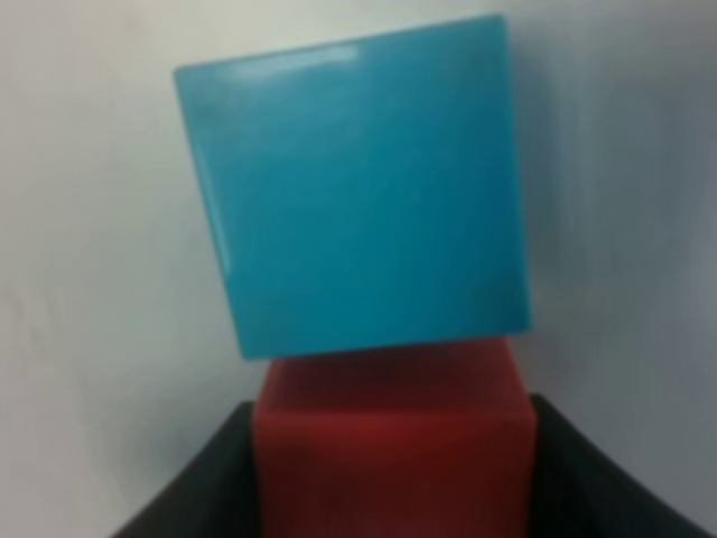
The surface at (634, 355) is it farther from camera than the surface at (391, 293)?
Yes.
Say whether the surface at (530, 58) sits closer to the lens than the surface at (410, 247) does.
No.
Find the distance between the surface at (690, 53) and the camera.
11.0 centimetres.
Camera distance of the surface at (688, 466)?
9.1 centimetres.
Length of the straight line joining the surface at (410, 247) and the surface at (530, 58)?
4.4 centimetres.
